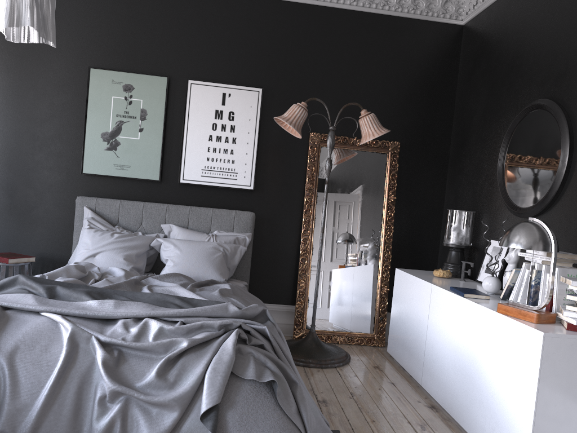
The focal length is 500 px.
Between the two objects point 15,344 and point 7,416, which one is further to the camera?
point 15,344

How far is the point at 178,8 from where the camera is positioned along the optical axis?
201 inches

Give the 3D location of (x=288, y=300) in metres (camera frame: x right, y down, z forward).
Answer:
(0.00, 0.80, 5.40)

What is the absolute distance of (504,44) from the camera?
453 centimetres

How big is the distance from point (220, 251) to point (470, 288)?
2.21 meters

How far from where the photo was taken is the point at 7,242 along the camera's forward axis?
5062 millimetres

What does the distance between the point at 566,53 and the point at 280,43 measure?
2723 millimetres

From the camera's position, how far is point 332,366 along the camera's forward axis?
4435 millimetres

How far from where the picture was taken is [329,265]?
5.28 metres

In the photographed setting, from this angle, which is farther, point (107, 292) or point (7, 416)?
point (107, 292)

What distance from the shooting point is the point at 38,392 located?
7.94 ft

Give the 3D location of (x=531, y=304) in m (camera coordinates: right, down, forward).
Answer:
(1.53, 0.49, 3.16)

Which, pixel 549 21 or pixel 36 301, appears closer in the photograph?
pixel 36 301

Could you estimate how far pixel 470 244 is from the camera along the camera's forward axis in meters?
4.63

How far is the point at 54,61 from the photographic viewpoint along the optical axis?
16.4 ft

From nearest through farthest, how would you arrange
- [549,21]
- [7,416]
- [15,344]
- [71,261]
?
[7,416] < [15,344] < [549,21] < [71,261]

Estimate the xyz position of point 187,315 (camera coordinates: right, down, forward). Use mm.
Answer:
(-591, 519, 2917)

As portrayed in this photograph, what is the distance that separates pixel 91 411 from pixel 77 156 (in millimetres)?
3303

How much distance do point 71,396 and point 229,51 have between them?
3.83 m

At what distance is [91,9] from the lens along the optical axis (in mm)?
5020

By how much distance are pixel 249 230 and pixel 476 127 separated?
8.17 feet

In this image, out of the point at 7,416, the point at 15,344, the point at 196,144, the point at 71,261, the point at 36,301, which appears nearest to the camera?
the point at 7,416

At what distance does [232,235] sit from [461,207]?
234 centimetres
